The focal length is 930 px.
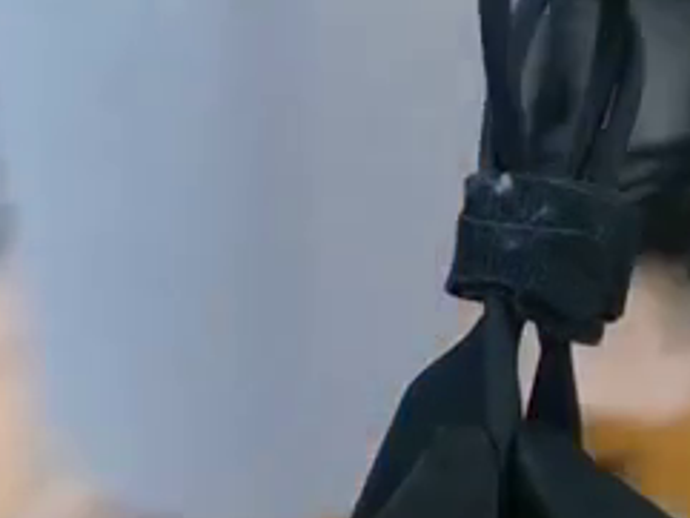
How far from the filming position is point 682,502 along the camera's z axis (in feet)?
1.697

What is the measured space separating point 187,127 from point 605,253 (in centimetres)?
13.3

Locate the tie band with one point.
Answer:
(542, 259)

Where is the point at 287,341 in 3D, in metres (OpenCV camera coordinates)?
(-0.015, 0.022, 0.251)

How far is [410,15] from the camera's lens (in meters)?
0.217

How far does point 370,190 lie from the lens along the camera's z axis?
23.7cm

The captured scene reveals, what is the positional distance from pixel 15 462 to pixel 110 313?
0.313m

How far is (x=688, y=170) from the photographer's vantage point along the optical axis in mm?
418

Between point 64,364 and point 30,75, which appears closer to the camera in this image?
point 30,75

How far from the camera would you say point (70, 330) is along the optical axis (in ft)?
0.866

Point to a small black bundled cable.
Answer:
(548, 58)

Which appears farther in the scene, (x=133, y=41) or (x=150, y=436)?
(x=150, y=436)

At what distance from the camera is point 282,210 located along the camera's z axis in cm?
23.1

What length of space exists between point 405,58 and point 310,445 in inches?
4.64

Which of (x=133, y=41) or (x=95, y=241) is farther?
(x=95, y=241)

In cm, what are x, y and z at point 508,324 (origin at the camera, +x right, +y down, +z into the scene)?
(2.0, 0.8, 10.9)

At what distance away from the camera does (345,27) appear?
21.2cm

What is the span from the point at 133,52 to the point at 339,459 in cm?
13.6

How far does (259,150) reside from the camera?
0.729 ft
